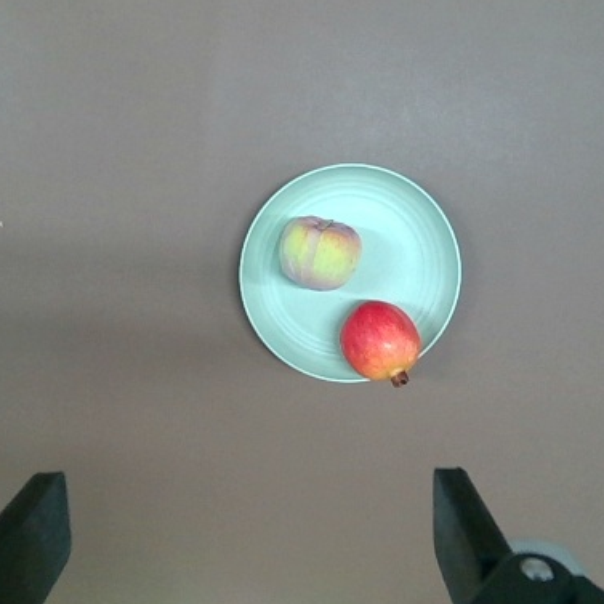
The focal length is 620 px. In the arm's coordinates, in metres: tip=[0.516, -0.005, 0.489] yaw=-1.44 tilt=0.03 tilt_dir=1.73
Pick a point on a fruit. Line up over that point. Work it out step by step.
Fruit: pixel (318, 249)
Where the gripper would land: (290, 265)
Gap right in the picture ~ 0.026 m
Gap up in the picture ~ 0.017 m
Picture right, in the arm's axes = (cos(yaw), sin(yaw)) = (cos(-1.44), sin(-1.44)) = (0.130, -0.991)
Picture up, in the arm's axes = (-sin(yaw), cos(yaw)) = (0.991, 0.130)
Move = gap right * picture right + gap up * picture up = 0.026 * (0.130, -0.991) + 0.017 * (0.991, 0.130) = (0.020, -0.024) m
New position = tip + move = (0.516, -0.005) + (0.020, -0.024) = (0.536, -0.029) m
Length of the move = sqrt(0.020**2 + (-0.024)**2) = 0.031 m
Lined up to begin with (within 0.02 m)? 0.031 >= 0.02, so no
